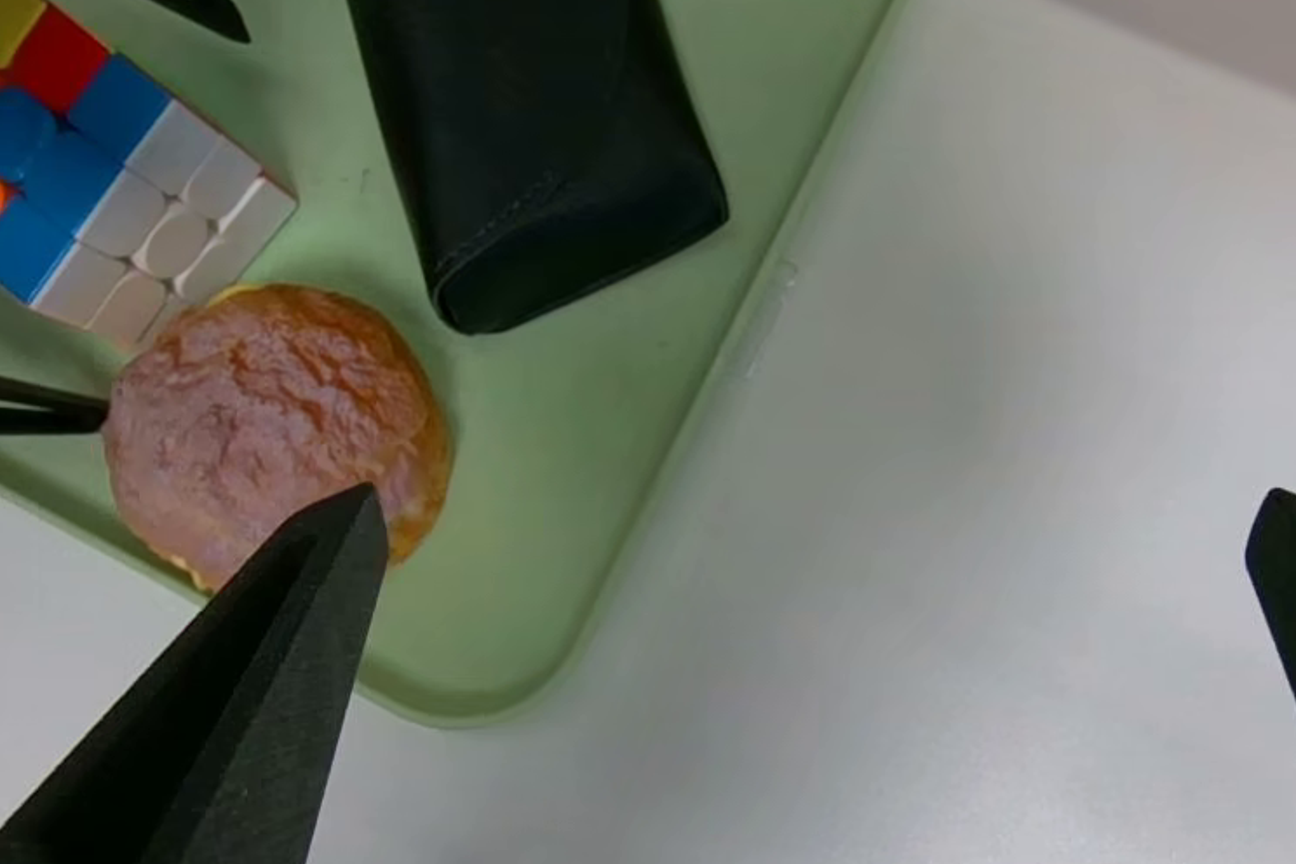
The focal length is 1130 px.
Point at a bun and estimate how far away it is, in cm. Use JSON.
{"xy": [277, 410], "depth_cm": 23.1}
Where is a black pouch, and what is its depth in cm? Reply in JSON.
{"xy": [533, 105], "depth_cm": 24.9}
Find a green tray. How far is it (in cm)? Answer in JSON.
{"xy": [572, 389], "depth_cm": 28.2}
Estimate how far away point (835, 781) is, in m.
0.27
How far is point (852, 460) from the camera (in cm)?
27.6
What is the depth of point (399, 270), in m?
0.29
